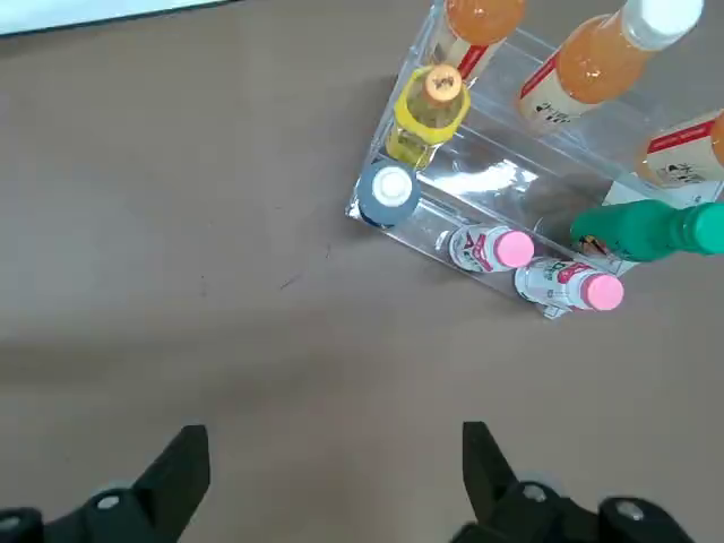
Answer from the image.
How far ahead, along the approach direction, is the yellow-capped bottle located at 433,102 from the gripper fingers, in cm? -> 21.3
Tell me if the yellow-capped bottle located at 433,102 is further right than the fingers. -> Yes
